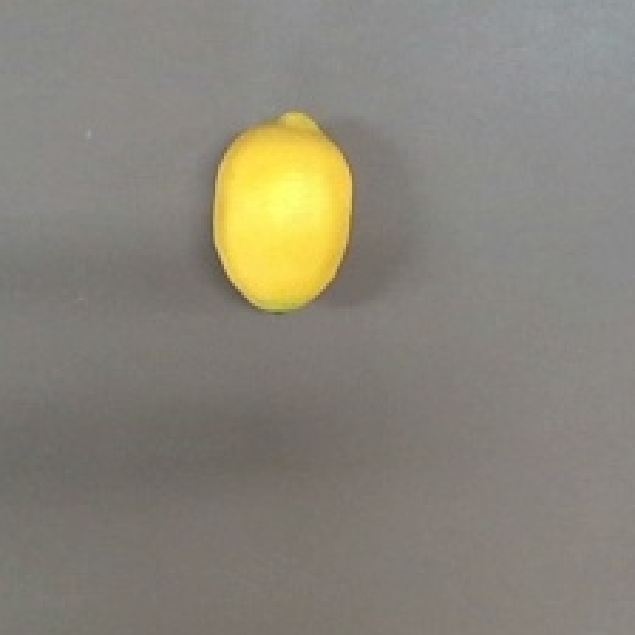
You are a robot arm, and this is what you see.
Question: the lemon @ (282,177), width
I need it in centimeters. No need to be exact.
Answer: 6cm

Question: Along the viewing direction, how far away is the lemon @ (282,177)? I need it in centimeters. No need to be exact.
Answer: 49cm

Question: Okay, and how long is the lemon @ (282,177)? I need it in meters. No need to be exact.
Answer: 0.09m

